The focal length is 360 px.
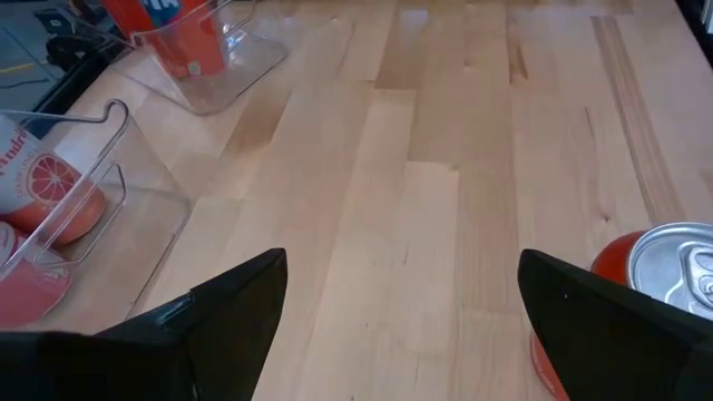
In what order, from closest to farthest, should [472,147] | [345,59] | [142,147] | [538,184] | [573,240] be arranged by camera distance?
[573,240] → [538,184] → [472,147] → [142,147] → [345,59]

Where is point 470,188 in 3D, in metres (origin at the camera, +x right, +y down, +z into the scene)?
(0.094, -0.013, 0.306)

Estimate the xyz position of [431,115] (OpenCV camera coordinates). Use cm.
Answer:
(7.2, -8.9, 36.0)

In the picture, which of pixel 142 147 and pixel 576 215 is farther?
pixel 142 147

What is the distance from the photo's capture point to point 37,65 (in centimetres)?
50.3

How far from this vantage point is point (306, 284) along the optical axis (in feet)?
0.906

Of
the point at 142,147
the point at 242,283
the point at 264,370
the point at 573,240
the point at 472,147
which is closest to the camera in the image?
the point at 242,283

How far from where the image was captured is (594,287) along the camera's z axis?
7.7 centimetres

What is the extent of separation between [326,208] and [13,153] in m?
0.232

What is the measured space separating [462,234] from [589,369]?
0.210m

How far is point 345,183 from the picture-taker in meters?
0.326

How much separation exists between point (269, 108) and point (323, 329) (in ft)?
0.830

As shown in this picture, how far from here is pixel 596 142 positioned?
31.6 centimetres

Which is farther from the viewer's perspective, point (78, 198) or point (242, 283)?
point (78, 198)

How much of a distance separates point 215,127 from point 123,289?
0.186m

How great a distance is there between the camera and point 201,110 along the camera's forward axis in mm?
410

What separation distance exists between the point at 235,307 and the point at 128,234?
30.9 centimetres

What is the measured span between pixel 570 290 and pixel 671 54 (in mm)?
433

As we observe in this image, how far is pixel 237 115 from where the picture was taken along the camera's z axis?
39.9 cm

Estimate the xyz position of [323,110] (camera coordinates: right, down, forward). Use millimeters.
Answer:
(-39, -100, 385)

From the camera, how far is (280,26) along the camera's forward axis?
0.492 m

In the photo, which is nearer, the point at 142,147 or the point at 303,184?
the point at 303,184

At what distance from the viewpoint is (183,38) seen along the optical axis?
35.6cm
